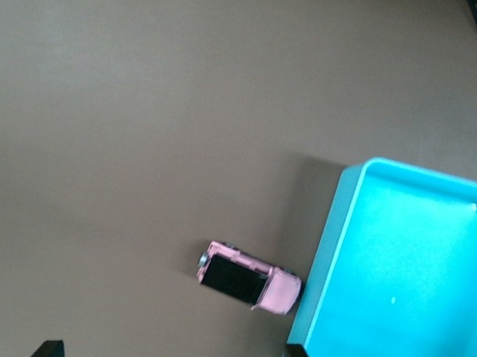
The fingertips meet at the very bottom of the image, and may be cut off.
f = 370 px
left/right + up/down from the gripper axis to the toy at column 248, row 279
right 6.8 cm, down 4.8 cm

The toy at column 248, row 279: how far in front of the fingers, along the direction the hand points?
~27.2 cm

